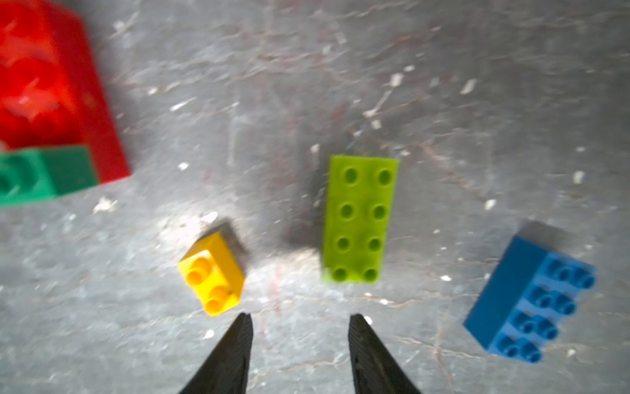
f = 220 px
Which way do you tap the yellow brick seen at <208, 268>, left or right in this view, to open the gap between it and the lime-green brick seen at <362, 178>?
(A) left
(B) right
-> (A) left
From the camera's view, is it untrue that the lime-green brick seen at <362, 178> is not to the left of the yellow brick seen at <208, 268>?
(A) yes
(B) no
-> (B) no
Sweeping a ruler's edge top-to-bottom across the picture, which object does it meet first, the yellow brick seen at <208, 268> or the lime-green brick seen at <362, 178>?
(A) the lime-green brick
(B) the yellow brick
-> (A) the lime-green brick
